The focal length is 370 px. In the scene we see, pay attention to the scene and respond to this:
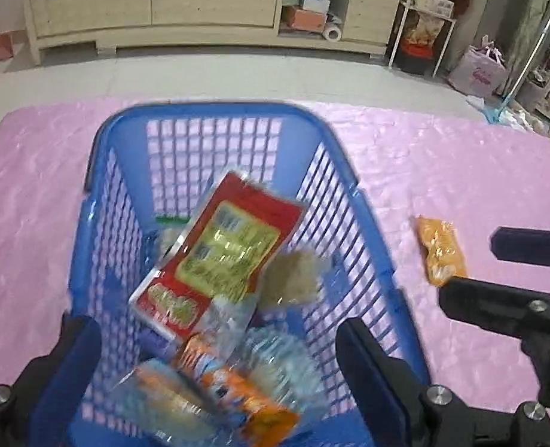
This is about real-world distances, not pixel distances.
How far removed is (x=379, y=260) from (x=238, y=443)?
131 millimetres

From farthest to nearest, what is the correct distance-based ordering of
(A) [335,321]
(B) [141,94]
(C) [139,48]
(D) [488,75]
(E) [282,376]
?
(D) [488,75]
(C) [139,48]
(B) [141,94]
(A) [335,321]
(E) [282,376]

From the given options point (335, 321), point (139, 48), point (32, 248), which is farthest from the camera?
point (139, 48)

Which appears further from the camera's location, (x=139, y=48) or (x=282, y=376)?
(x=139, y=48)

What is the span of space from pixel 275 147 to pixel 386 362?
242mm

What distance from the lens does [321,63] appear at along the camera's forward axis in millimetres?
1558

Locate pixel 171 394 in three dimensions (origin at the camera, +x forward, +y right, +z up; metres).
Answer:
(0.193, -0.058, -0.101)

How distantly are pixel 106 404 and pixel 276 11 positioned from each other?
5.282 ft

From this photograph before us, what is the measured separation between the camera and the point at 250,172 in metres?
0.323

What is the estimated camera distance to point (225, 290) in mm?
262

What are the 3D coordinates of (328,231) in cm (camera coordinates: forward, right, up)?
(27.2, 4.0, -0.6)

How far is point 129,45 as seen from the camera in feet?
4.482

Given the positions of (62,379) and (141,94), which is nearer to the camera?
(62,379)

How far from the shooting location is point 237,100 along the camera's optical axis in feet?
0.907

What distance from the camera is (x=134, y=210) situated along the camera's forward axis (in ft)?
0.982

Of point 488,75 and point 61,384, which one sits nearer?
point 61,384

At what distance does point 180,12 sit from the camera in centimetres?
131.4

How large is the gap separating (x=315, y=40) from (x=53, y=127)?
1429 millimetres

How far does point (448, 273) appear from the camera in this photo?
14.34 inches

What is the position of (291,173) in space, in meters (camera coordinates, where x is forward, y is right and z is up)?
(0.317, 0.015, 0.043)

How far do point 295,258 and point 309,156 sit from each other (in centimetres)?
8.4

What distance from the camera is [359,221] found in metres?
0.227

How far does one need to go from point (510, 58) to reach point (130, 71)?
195.7cm
